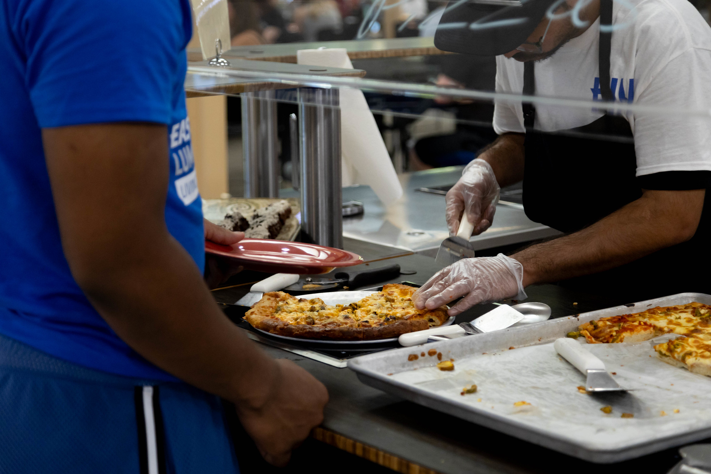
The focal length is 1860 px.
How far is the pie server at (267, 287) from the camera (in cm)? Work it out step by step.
Edges: (235, 304), (292, 274)
Actual span parallel to the image plane ≈ 10.1 cm
Span in the image = √((292 - 235)² + (304 - 274)²) = 64 px
Depth = focal length × actual span / span in the image = 1860 × 10.1 / 64 = 293.5 cm
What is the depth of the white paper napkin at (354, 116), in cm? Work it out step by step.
Edges: (323, 47), (386, 204)
Actual span parallel to the image plane ≈ 30.7 cm
Span in the image = √((386 - 323)² + (204 - 47)²) = 169 px
Depth = focal length × actual span / span in the image = 1860 × 30.7 / 169 = 337.9 cm
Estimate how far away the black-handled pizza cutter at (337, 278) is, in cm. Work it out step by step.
Edges: (284, 288), (400, 273)
Actual span parallel to the image plane ≈ 18.6 cm
Span in the image = √((400 - 284)² + (288 - 273)²) = 117 px
Depth = focal length × actual span / span in the image = 1860 × 18.6 / 117 = 295.7 cm
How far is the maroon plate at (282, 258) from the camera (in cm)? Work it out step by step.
Edges: (205, 249), (360, 263)
Actual span parallel to the image plane ≈ 23.4 cm
Span in the image = √((360 - 205)² + (263 - 249)²) = 156 px
Depth = focal length × actual span / span in the image = 1860 × 23.4 / 156 = 279.0 cm
